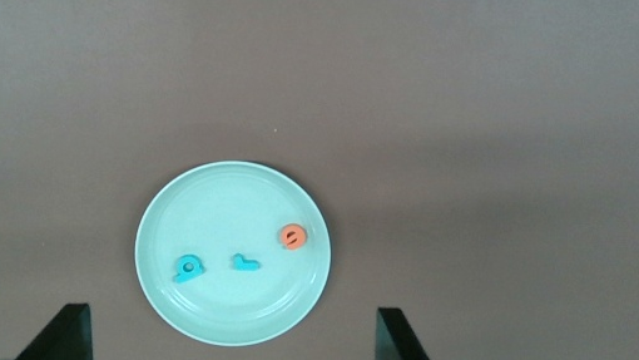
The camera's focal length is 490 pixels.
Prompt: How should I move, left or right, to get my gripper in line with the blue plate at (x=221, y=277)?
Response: left

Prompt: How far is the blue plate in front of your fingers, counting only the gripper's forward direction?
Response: 341 mm

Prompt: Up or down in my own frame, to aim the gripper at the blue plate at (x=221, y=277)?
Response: down

